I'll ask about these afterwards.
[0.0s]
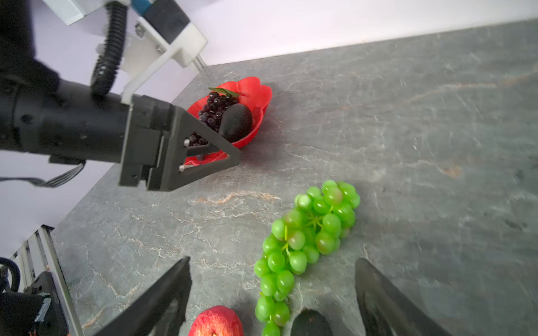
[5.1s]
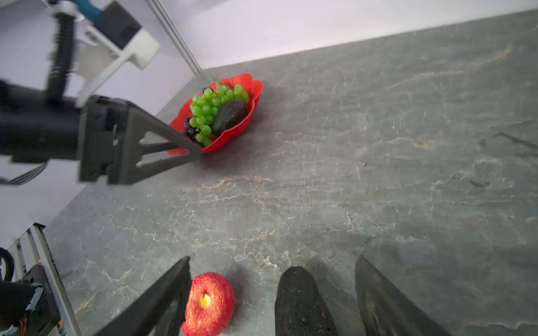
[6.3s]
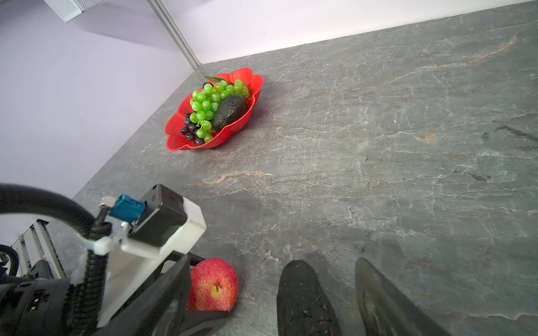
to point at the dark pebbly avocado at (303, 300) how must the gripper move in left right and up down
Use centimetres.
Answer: Right 2.7cm; down 7.9cm.
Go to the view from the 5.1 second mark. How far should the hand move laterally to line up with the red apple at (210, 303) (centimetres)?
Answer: Left 5.9cm.
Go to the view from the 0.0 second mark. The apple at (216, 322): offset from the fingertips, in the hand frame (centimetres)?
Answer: Left 5.3cm; down 13.1cm; forward 3.8cm.
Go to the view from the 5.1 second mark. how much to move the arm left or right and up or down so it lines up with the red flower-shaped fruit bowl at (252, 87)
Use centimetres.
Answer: Left 3.8cm; up 3.6cm.
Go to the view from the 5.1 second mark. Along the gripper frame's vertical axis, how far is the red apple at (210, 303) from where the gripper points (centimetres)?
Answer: Down 11.3cm.
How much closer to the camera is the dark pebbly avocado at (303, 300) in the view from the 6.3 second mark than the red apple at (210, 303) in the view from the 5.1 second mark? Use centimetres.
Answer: 3.0cm.
